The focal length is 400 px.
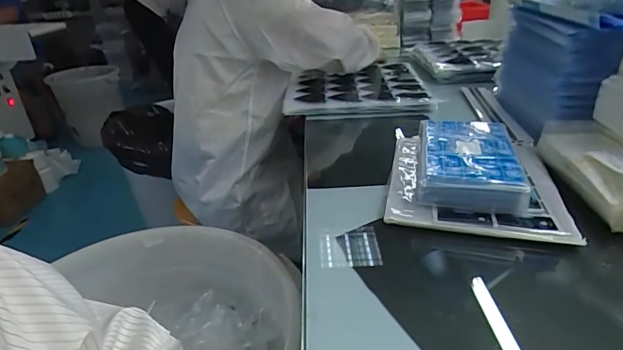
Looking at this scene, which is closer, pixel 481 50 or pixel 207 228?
pixel 207 228

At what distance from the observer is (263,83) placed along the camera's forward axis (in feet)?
3.01

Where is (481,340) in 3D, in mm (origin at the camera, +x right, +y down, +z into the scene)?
(611, 595, 1446)

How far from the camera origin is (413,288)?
1.71 m

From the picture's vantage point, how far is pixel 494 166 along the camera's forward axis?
0.47 m

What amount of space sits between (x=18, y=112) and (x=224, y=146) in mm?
2074

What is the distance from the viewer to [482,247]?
1.521 ft

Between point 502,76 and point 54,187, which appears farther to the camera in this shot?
point 54,187

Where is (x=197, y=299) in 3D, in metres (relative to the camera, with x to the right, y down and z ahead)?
(-0.220, 0.241, 0.775)

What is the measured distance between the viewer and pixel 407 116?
820 mm

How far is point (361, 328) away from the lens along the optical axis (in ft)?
1.59

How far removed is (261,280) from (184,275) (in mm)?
158

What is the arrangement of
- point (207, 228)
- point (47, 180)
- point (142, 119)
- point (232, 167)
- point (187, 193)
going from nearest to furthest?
point (207, 228)
point (232, 167)
point (187, 193)
point (142, 119)
point (47, 180)

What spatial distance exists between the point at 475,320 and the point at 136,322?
142.2 centimetres

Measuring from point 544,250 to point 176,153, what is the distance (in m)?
0.81

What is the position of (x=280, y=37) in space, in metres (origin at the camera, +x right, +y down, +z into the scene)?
(-0.064, -0.282, 0.826)

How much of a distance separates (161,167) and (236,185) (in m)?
0.36

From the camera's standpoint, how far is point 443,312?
5.248ft

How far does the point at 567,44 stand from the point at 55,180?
2296 mm

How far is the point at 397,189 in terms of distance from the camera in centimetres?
53.1

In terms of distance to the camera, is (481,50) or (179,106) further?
(481,50)

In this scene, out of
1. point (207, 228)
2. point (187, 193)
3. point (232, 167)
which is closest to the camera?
point (207, 228)

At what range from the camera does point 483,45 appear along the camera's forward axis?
107.4cm
